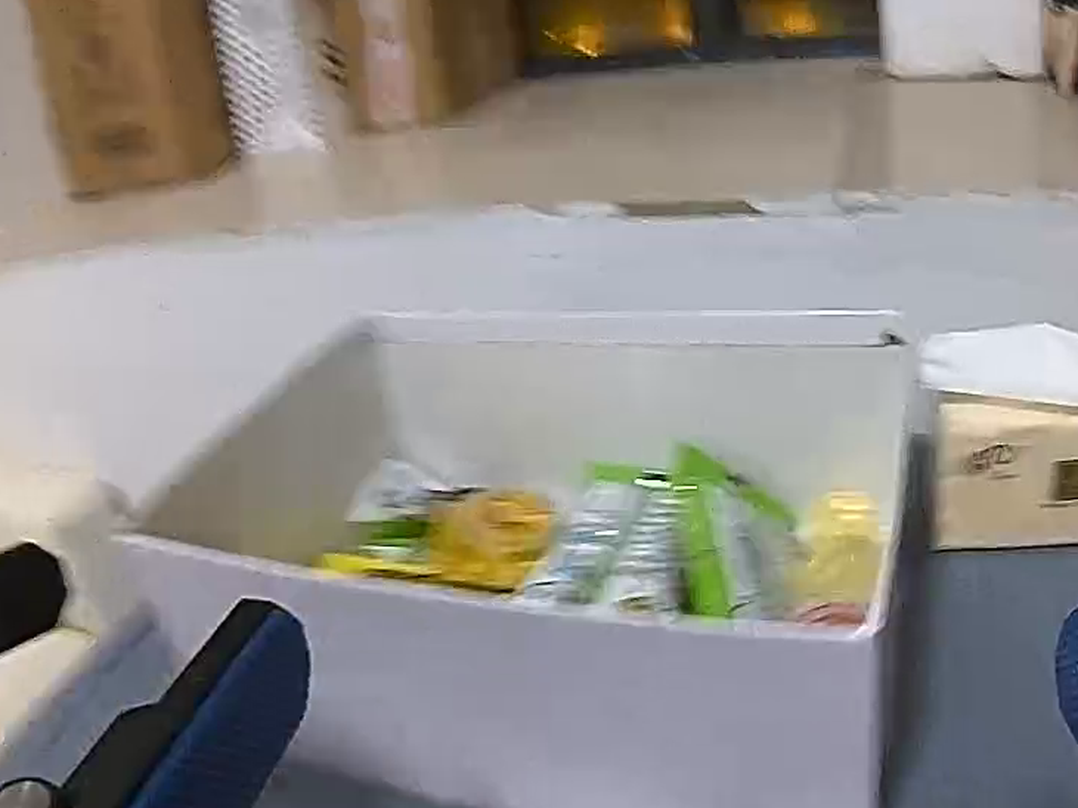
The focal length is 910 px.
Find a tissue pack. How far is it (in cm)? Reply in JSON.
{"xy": [1022, 476], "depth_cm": 39.7}
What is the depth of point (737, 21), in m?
1.053
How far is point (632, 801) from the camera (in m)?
0.281
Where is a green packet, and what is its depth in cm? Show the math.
Location: (734, 529)
Edges: (680, 531), (793, 531)
Size in pixels = 793 − 680 = 113 px
Physical size ≈ 5.0 cm
Depth = focal length × physical size ÷ size in pixels = 910 × 5.0 ÷ 113 = 40.3 cm
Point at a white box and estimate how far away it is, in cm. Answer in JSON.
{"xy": [734, 736], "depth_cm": 25.2}
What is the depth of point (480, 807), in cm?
31.0
